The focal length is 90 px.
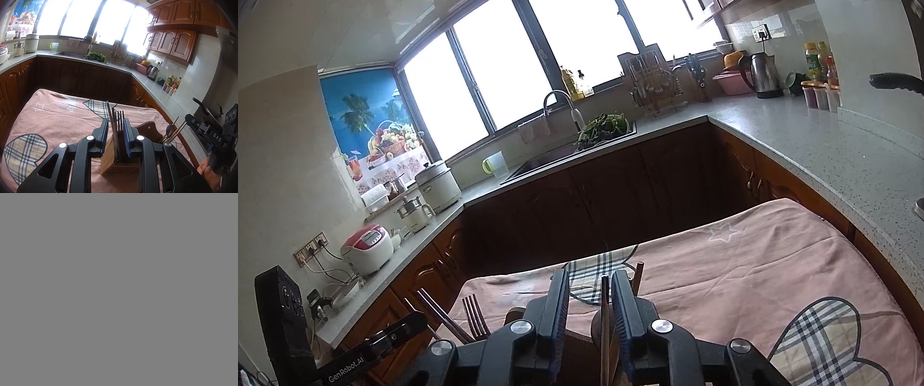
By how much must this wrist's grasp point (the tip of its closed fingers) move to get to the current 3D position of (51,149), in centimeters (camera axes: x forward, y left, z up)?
(6.3, 18.8, -12.1)

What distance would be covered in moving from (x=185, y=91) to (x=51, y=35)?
93.40 inches

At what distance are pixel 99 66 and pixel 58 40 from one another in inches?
42.01

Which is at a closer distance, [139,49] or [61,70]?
[61,70]

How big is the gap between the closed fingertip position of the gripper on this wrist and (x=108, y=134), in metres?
0.22

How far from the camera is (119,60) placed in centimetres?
148.0

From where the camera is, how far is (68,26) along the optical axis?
1248 millimetres

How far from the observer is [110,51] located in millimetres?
1510

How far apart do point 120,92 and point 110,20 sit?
145.9cm

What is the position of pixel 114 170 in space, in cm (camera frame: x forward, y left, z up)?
(16.1, 0.1, -16.7)

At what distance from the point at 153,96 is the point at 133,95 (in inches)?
14.63

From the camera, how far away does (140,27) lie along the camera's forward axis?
4.906 feet

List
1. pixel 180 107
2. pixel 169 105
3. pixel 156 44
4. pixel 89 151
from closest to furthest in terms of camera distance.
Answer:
pixel 89 151
pixel 169 105
pixel 180 107
pixel 156 44

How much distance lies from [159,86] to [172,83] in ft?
0.65

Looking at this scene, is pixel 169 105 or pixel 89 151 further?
pixel 169 105

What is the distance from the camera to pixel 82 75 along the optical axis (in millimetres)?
1136

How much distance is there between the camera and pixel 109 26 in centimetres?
142.3

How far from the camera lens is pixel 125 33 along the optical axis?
5.035 feet

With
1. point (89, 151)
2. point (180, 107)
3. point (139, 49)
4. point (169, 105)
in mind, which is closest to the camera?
point (89, 151)

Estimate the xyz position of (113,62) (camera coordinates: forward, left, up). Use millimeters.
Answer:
(1506, 9, 610)

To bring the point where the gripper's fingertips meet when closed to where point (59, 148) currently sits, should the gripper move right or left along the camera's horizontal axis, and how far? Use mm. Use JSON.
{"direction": "left", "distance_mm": 48}

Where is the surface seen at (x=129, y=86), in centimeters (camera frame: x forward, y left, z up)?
(124.8, -20.1, 15.3)

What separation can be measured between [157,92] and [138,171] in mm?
800

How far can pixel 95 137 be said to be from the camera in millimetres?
83

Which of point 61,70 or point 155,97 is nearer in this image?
point 155,97

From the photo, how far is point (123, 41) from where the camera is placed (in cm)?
162.6

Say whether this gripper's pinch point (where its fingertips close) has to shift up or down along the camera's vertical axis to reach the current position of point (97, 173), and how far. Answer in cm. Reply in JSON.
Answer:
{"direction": "down", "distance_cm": 18.0}
